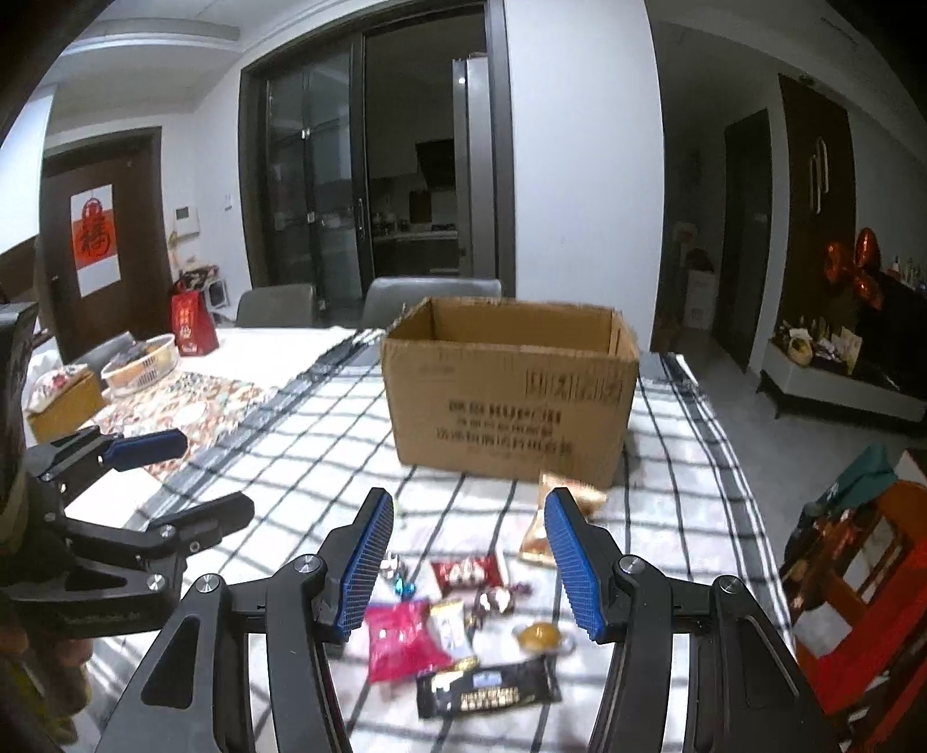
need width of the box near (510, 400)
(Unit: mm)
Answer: I'd say 226 mm.
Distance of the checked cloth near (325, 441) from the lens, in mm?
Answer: The camera is 432 mm from the checked cloth near (325, 441).
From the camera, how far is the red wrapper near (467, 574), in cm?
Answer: 24.8 cm.
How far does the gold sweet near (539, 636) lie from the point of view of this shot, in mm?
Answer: Close to 200 mm.
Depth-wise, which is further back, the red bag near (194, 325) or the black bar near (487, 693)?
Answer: It would be the red bag.
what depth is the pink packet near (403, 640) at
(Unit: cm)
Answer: Approximately 18.9 cm.
